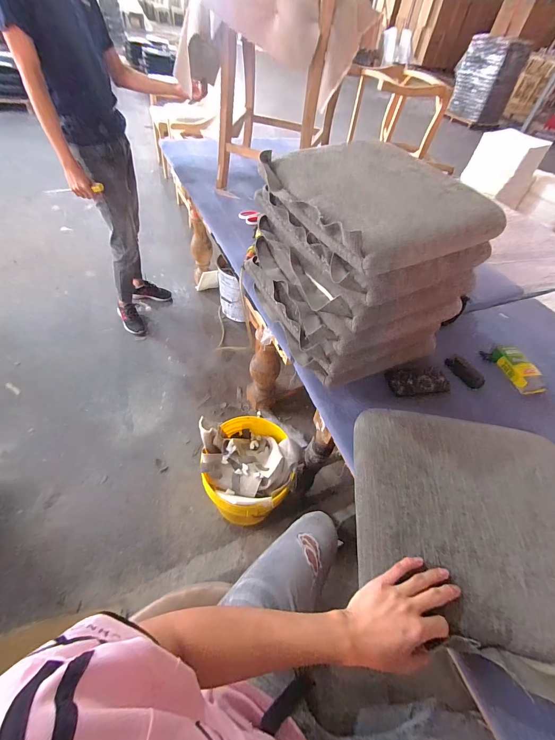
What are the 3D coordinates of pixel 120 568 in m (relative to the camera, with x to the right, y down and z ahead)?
(-0.558, 0.707, 1.064)

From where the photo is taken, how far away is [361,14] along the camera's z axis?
3.377 feet

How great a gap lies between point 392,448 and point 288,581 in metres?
0.322

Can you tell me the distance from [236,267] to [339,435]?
0.669m

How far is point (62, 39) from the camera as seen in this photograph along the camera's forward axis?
1.006m

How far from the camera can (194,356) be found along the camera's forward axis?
167.1cm

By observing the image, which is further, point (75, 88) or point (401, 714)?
point (75, 88)

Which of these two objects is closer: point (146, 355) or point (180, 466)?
point (180, 466)

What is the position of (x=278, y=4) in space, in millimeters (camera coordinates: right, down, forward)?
(2, -1116, 914)

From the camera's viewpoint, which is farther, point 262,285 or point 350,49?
point 350,49

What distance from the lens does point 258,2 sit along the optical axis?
2.998ft

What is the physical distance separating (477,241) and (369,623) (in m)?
0.677

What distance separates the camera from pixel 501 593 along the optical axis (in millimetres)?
463

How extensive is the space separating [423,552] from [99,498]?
1.191m

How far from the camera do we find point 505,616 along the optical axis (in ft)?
1.483

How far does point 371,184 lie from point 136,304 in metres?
1.543

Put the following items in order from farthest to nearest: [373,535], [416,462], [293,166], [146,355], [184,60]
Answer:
[146,355]
[184,60]
[293,166]
[416,462]
[373,535]

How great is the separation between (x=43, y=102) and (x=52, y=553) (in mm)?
1571

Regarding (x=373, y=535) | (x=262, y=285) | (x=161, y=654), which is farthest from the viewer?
(x=262, y=285)

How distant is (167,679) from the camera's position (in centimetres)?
22.6

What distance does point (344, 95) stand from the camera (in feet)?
6.299

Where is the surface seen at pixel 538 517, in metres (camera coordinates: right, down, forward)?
(0.464, 0.263, 0.532)

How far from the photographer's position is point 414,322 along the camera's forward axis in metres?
0.672
